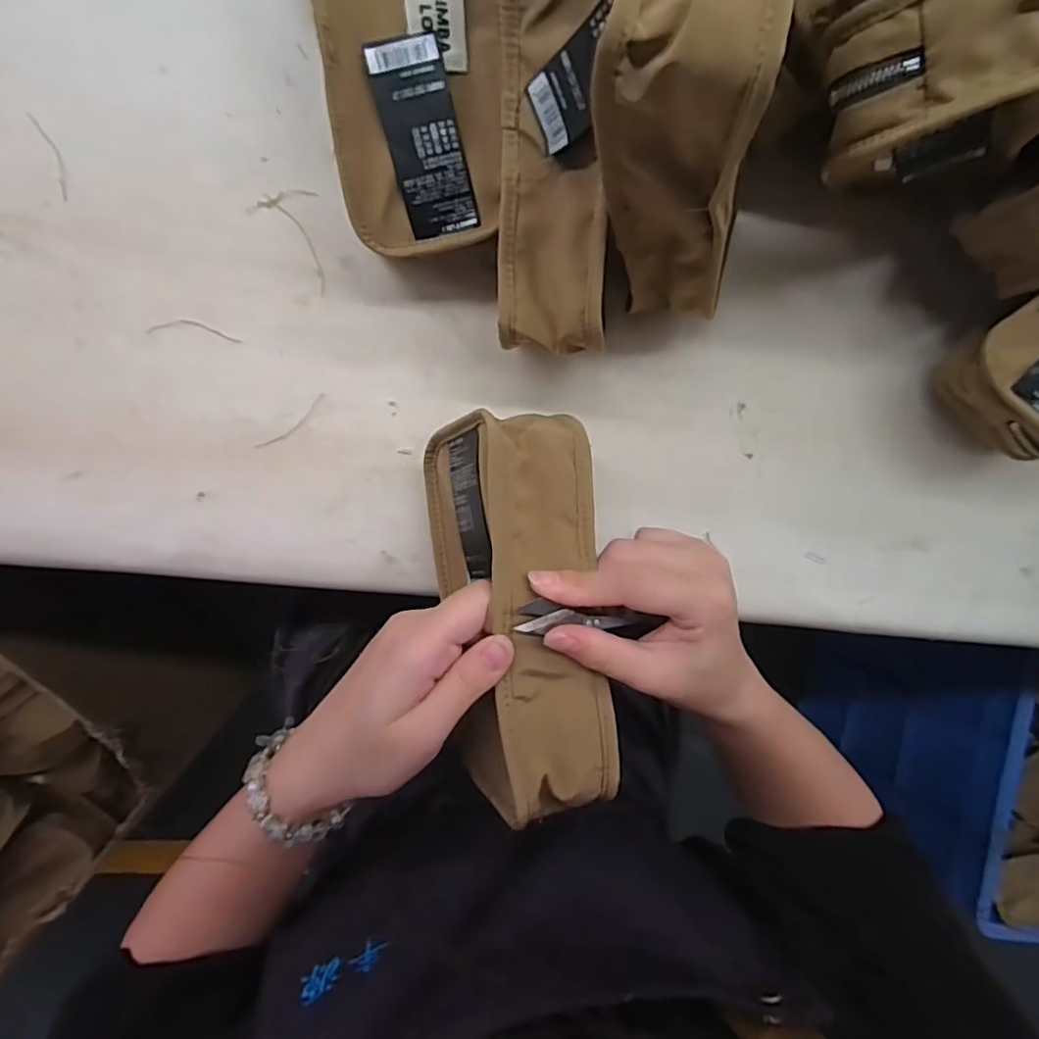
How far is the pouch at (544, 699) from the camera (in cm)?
28.4
